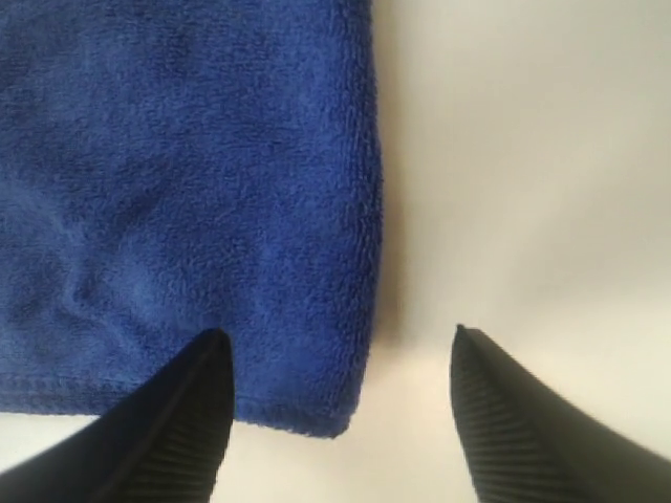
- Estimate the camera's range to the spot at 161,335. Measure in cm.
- Approximately 14.6cm.
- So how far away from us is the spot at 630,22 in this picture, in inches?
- About 4.7in.
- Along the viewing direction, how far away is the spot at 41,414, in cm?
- About 15.9cm.
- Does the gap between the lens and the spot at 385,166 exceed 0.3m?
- nope
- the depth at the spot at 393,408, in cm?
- 14.7cm.
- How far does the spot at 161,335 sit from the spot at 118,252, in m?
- About 0.026m.
